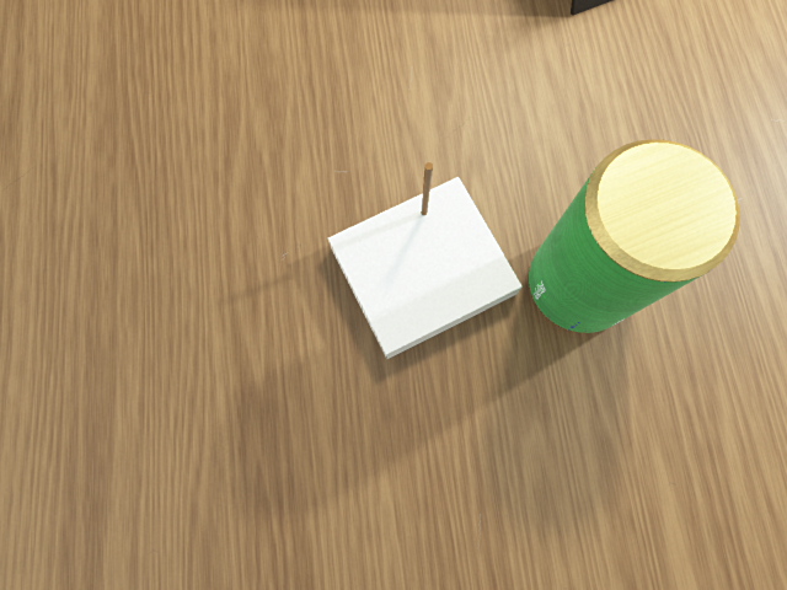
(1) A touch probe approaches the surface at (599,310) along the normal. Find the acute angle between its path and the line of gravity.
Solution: 90°
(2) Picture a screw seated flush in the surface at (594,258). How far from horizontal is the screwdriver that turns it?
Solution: 0°
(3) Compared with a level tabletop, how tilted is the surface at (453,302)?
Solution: 0°
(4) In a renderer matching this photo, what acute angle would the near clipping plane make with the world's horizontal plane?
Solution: 15°
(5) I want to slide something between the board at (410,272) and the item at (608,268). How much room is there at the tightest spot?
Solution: 8mm
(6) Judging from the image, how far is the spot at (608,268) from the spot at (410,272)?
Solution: 126mm
